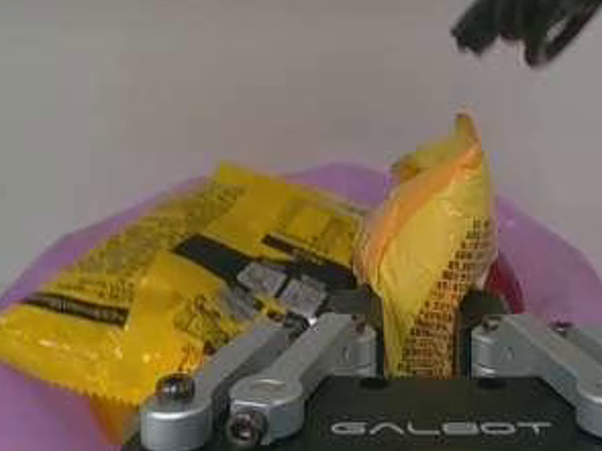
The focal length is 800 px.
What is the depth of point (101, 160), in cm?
37.2
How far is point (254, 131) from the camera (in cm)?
37.7
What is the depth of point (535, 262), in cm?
31.5
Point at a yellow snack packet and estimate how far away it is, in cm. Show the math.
Pixel: (249, 241)
Edges: (42, 379), (336, 198)
Size in the image = √((336 − 42)² + (379 − 198)²) = 345 px
True size ≈ 12.6 cm
Depth = focal length × true size / size in the image = 800 × 12.6 / 345 = 29.2 cm
